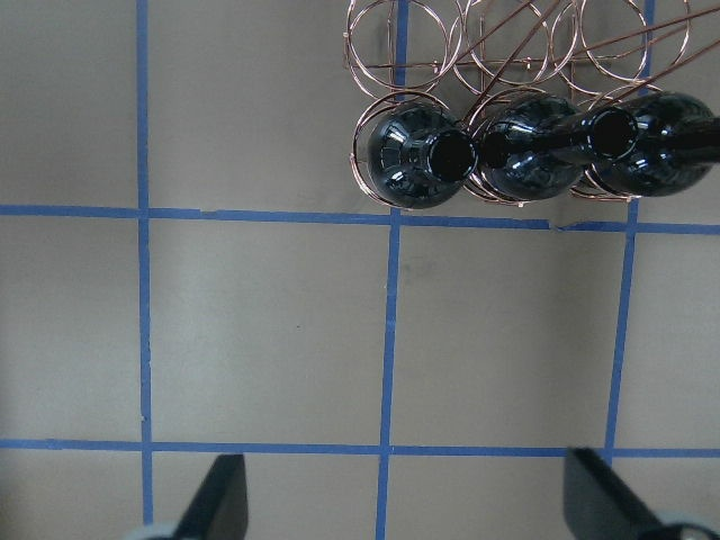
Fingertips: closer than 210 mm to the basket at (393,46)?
Nope
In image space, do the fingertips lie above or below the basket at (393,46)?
Below
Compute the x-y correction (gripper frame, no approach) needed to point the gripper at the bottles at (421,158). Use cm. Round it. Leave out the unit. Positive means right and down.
2, -11
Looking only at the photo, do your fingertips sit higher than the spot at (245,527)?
Yep
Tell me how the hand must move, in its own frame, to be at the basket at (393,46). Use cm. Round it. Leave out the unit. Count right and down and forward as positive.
2, -24, 35
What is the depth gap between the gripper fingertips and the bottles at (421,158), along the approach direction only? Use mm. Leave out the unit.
116
